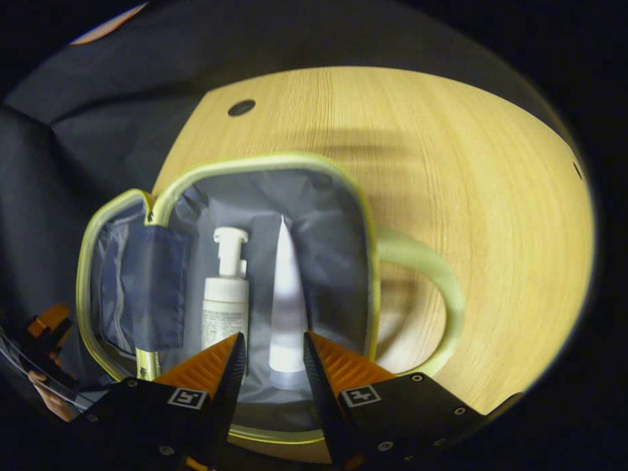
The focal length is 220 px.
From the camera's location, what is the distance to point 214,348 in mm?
107

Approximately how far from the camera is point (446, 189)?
0.205 m

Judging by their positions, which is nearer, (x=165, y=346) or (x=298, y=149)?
(x=165, y=346)

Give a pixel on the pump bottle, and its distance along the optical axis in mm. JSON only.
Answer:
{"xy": [226, 298], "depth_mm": 170}

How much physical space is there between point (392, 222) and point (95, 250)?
17.02 inches

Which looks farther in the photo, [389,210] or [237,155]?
[237,155]

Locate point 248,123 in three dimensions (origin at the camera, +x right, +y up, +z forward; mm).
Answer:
(-93, 201, 288)

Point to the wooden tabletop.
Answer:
(476, 197)

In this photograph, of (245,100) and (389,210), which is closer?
(389,210)

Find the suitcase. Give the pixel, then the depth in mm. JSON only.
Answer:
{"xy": [266, 166], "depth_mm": 184}

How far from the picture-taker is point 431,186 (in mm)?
209

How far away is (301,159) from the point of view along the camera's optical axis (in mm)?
173

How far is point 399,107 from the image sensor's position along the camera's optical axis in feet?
0.784

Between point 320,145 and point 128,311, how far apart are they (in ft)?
1.166

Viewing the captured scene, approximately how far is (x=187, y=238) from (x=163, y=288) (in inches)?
2.79

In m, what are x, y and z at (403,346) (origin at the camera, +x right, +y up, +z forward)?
(0.093, -0.117, 0.172)

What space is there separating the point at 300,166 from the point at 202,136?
255mm

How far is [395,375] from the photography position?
0.082 m

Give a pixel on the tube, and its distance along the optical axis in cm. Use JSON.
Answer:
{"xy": [287, 298], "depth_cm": 17.1}

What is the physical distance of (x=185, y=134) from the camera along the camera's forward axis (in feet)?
1.065

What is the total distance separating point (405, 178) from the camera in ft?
0.713
